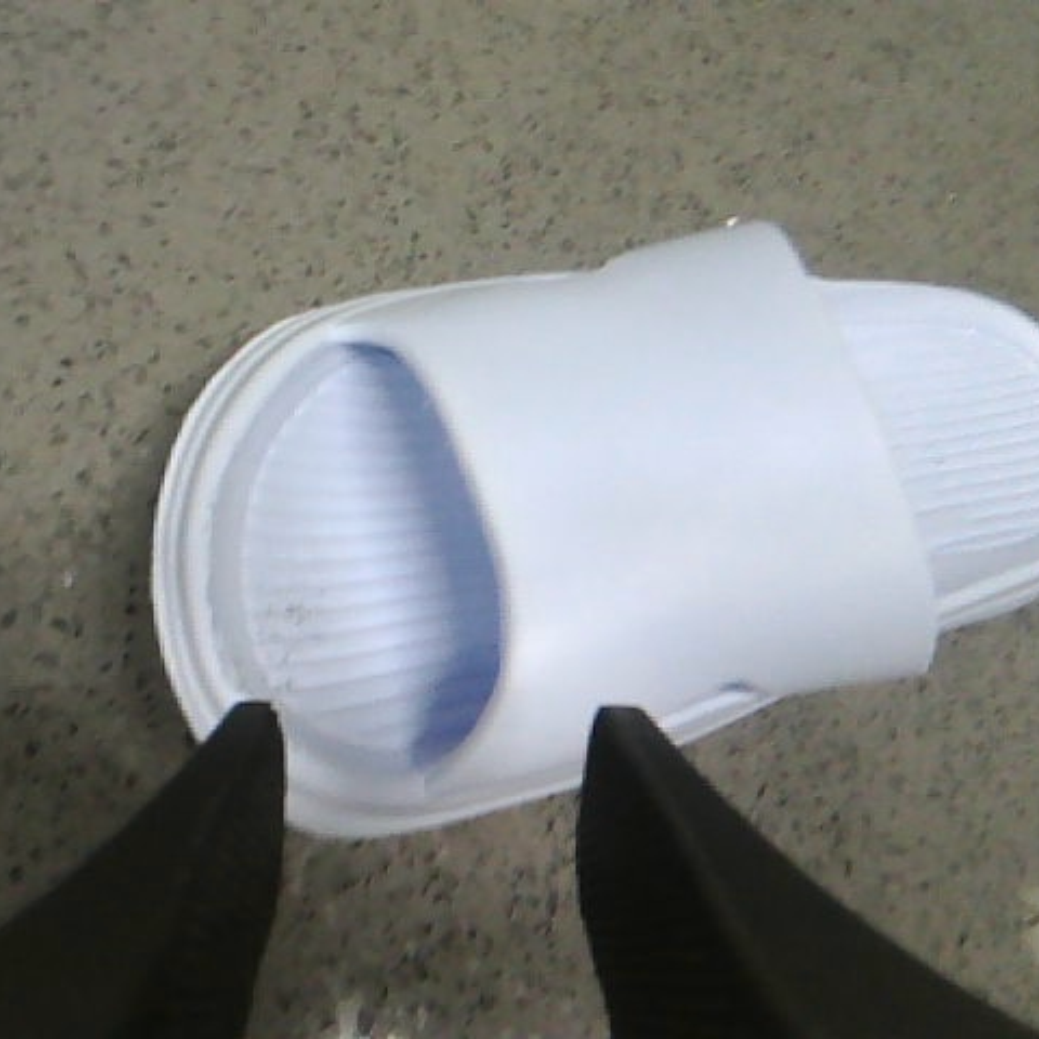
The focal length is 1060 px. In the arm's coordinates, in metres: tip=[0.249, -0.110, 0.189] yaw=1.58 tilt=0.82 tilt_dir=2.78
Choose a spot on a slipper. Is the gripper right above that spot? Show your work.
Slipper: at (704, 481)
Going straight down, the gripper lands at: (311, 814)
Gap right in the picture: about 0.057 m
Gap up in the picture: about 0.054 m
Picture right, in the arm's axes = (cos(yaw), sin(yaw)) = (cos(1.58), sin(1.58)) = (-0.009, 1.000)
Picture up, in the arm's axes = (-sin(yaw), cos(yaw)) = (-1.000, -0.009)
Move = gap right * picture right + gap up * picture up = 0.057 * (-0.009, 1.000) + 0.054 * (-1.000, -0.009) = (-0.055, 0.057) m
Target = tip + move = (0.249, -0.110) + (-0.055, 0.057) = (0.194, -0.053) m
Length of the move = sqrt((-0.055)^2 + 0.057^2) = 0.079 m
Lined up (within 0.02 m)? 0.079 >= 0.02, so no
